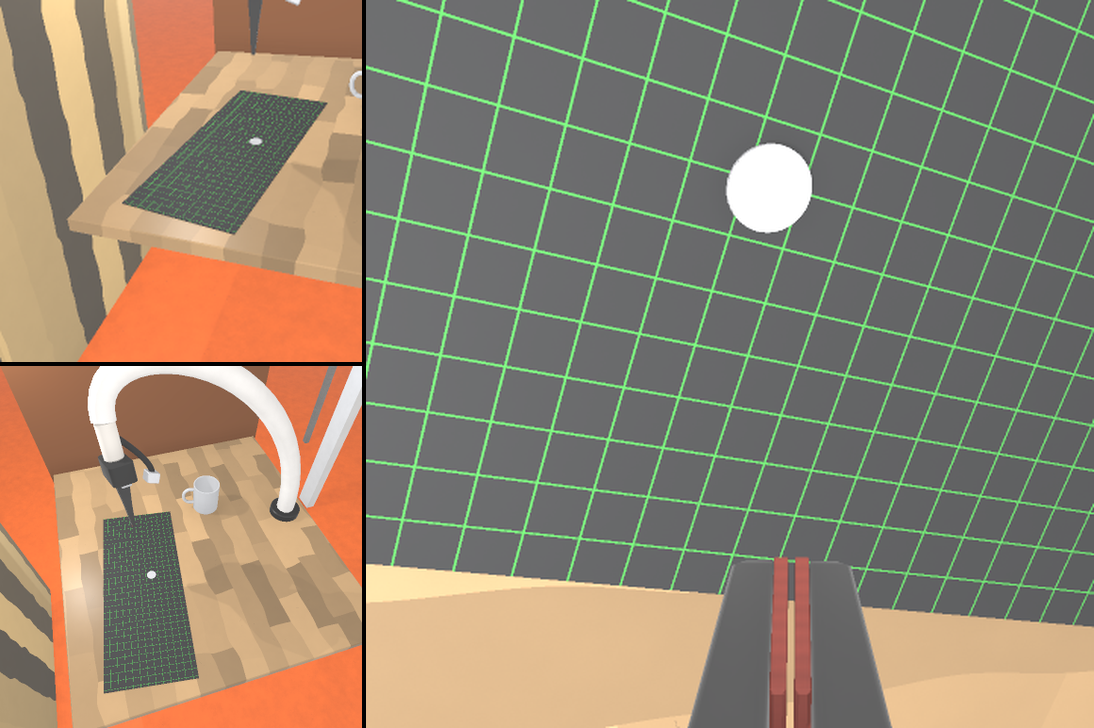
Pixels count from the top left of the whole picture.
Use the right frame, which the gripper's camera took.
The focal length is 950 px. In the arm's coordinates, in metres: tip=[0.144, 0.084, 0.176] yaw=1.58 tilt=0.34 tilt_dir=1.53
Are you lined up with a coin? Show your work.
Coin: at (769, 187)
Spot straight below the gripper: (588, 231)
Error right in the image ~ 0.050 m
Error up in the image ~ 0.009 m
Image right, in the arm's axes = (cos(yaw), sin(yaw)) = (cos(1.58), sin(1.58)) = (-0.009, 1.000)
Image up, in the arm's axes = (-sin(yaw), cos(yaw)) = (-1.000, -0.009)
Move = error right * image right + error up * image up = 0.050 * (-0.009, 1.000) + 0.009 * (-1.000, -0.009) = (-0.009, 0.050) m
Target = tip + move = (0.144, 0.084) + (-0.009, 0.050) = (0.135, 0.134) m
Distance to move = sqrt((-0.009)**2 + 0.050**2) = 0.051 m
Lined up (within 0.02 m)? 0.051 >= 0.02, so no
